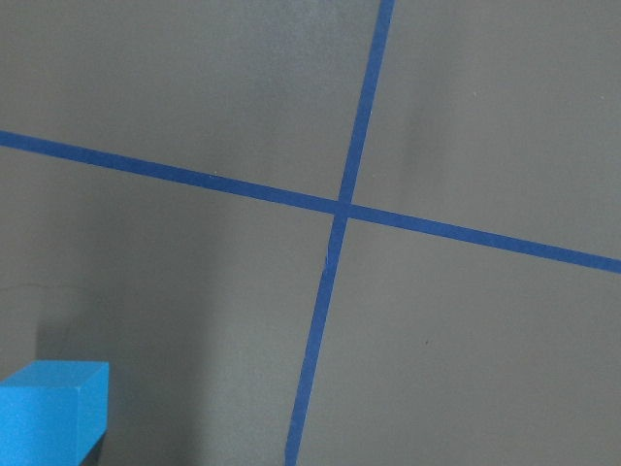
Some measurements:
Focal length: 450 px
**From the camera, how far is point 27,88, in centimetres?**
29.4 cm

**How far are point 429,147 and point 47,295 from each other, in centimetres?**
28.4 cm

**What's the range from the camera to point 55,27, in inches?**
11.6 in

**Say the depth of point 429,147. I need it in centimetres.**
32.1 cm

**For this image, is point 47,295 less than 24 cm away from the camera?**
nope

